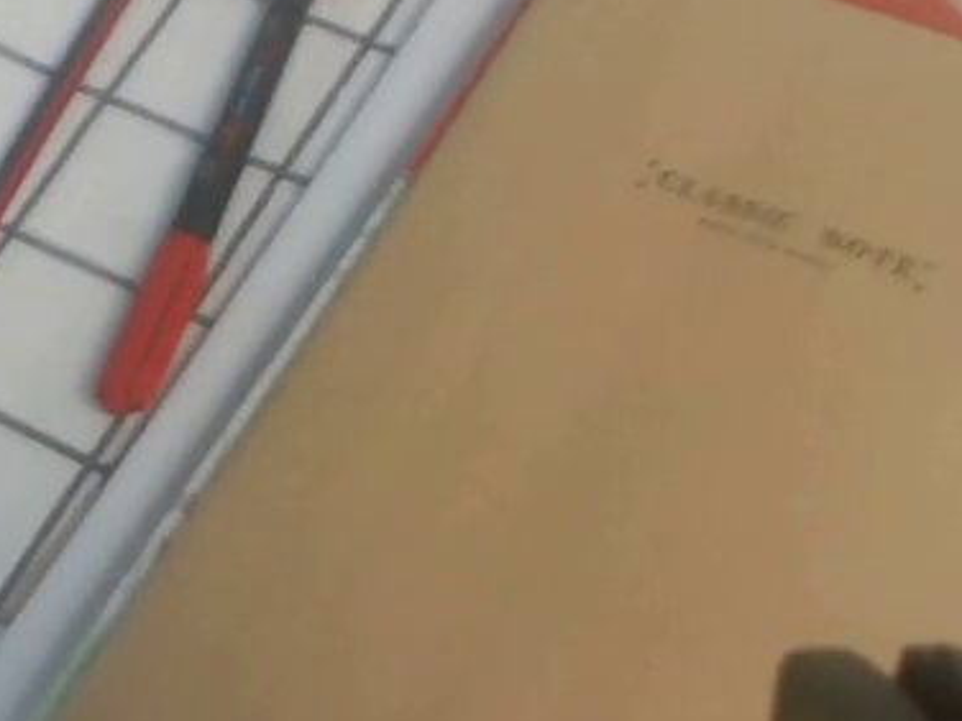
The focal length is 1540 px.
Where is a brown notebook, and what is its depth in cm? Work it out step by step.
Location: (569, 425)
Endpoints: (339, 297), (911, 641)
Size in pixels = √((911 − 339)² + (641 − 297)²) = 667 px
Real size ≈ 12.6 cm
Distance from the camera = focal length × real size / size in pixels = 1540 × 12.6 / 667 = 29.1 cm
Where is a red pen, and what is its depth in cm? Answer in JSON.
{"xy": [223, 159], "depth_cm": 35.2}
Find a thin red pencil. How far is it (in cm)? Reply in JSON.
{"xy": [44, 116], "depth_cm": 36.6}
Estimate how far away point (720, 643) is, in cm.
27.5
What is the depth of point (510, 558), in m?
0.286
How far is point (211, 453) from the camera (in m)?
0.318
